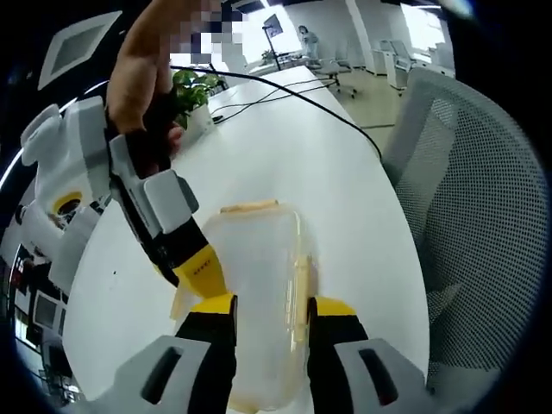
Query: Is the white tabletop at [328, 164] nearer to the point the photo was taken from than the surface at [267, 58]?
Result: yes
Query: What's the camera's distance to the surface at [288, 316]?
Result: 16.7 cm.
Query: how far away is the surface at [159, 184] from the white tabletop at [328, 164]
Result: I'd say 27.0 cm.
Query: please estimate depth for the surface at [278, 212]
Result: Estimated at 26.1 cm.
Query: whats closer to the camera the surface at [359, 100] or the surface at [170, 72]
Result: The surface at [170, 72].
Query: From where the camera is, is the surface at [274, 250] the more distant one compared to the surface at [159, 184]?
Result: yes
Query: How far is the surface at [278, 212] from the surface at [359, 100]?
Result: The distance is about 292.9 cm.
